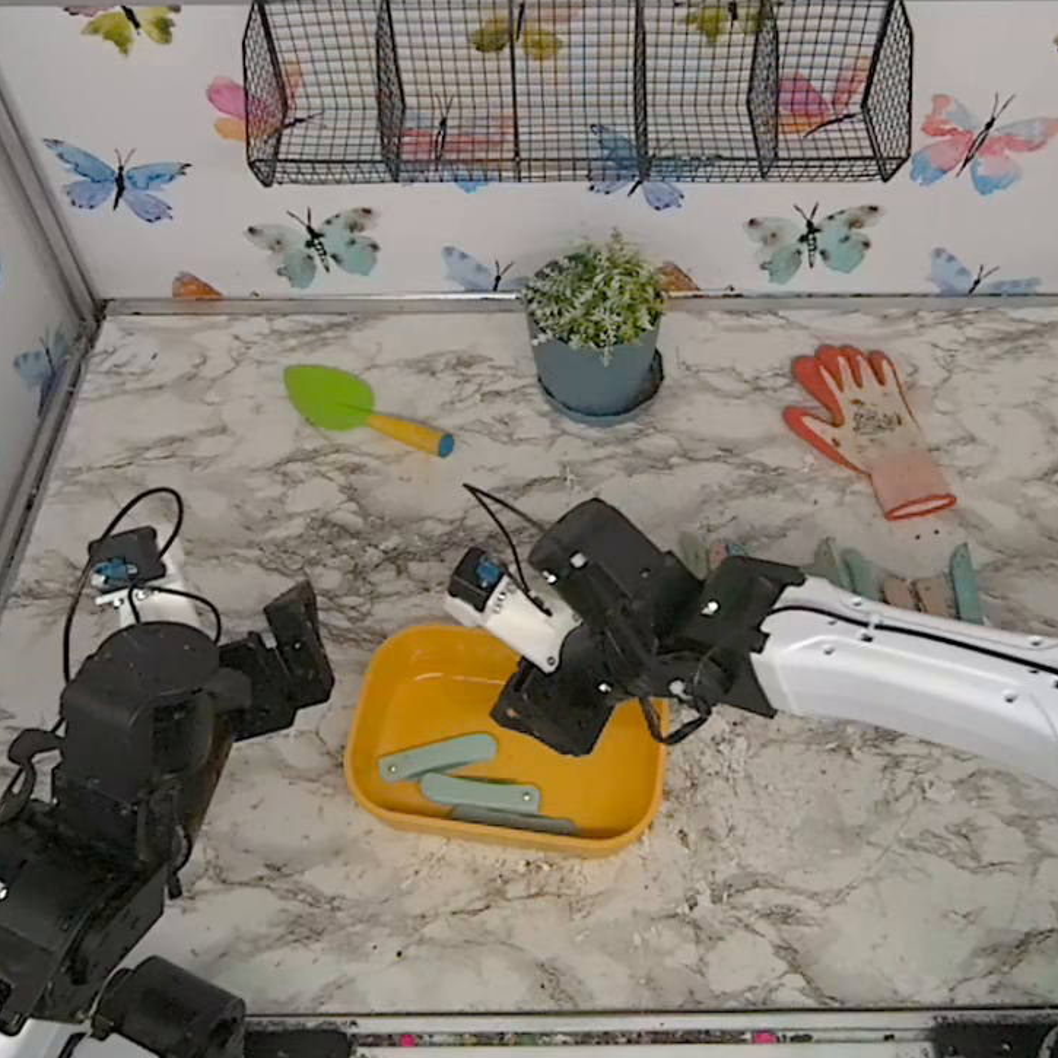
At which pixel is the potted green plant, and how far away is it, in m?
(600, 307), 1.014 m
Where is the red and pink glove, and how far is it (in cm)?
(879, 434), 110.3 cm
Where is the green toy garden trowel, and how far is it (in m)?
(326, 394), 1.158 m
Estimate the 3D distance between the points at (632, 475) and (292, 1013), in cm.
54.5
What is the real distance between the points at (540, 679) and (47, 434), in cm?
71.6
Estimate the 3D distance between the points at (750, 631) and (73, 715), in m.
0.340
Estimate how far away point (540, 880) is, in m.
0.847
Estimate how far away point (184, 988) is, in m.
0.677
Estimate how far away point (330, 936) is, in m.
0.821
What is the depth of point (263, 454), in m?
1.109
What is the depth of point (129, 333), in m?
1.212
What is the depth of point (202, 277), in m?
1.254
